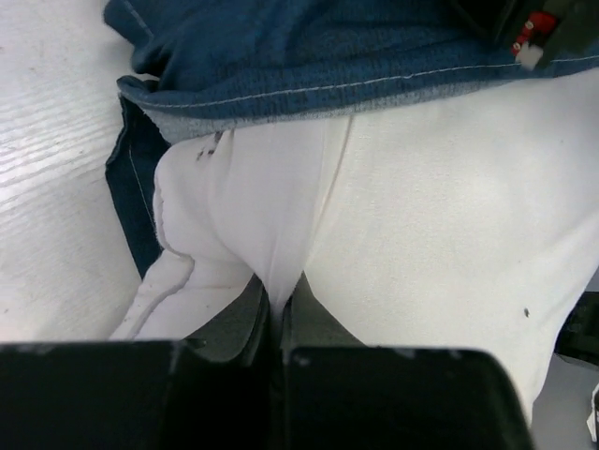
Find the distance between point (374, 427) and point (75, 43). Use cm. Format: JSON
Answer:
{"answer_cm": 27.2}
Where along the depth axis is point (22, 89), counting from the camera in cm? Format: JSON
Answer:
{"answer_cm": 21.4}
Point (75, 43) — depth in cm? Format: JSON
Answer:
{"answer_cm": 22.5}
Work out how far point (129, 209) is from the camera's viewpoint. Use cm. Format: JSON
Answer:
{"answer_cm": 23.6}
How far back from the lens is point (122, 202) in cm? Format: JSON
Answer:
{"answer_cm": 23.7}
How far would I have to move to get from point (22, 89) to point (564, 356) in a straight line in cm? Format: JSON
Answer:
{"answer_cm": 56.4}
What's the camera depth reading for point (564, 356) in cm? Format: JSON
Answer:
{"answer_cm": 42.9}
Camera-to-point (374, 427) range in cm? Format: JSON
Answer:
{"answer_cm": 3.0}
